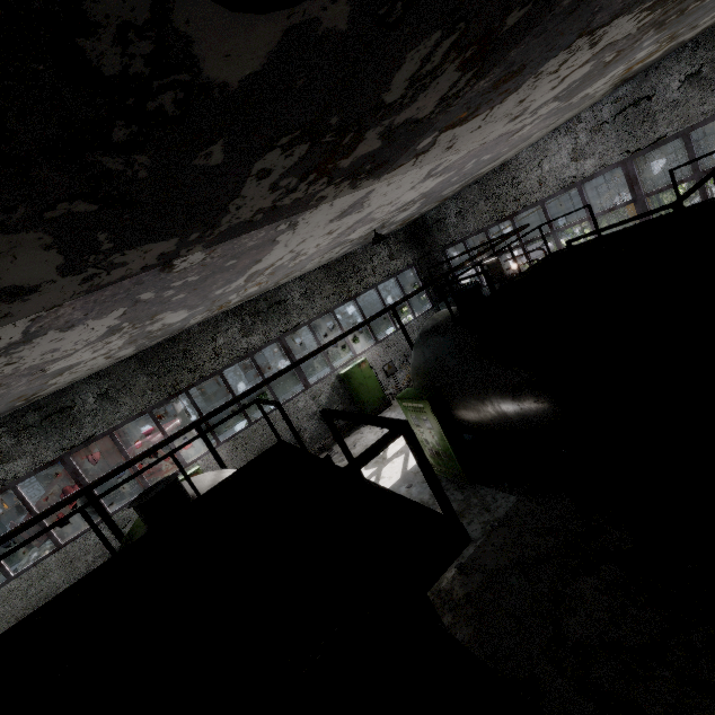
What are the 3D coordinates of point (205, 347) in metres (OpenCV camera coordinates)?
(-5.60, -0.36, 13.32)

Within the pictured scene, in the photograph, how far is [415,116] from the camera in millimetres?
4240

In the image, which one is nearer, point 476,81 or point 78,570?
point 476,81

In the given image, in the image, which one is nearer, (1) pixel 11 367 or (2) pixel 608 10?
(2) pixel 608 10

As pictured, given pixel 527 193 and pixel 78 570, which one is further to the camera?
pixel 527 193

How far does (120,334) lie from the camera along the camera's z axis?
775 centimetres

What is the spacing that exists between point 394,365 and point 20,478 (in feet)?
45.2

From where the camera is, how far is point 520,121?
7.60 meters

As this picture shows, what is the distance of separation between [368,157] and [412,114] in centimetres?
83

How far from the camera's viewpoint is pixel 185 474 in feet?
15.6

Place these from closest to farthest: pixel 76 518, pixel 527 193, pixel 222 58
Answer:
pixel 222 58 → pixel 527 193 → pixel 76 518

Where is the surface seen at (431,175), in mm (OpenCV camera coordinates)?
(1716, -4223, 8375)

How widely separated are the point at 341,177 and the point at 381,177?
1.46 m

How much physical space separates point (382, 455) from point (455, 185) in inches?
379

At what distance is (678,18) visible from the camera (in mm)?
6072

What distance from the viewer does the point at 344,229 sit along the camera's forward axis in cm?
952

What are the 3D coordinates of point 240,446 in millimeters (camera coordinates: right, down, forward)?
(-4419, 3351, 13667)

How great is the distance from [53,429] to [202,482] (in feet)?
26.0

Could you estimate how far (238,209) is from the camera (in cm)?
420

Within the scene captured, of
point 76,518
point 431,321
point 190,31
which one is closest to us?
point 190,31

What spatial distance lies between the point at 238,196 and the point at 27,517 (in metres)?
22.9

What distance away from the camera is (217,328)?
1355 centimetres

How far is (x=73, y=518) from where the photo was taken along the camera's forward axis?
19.4 metres
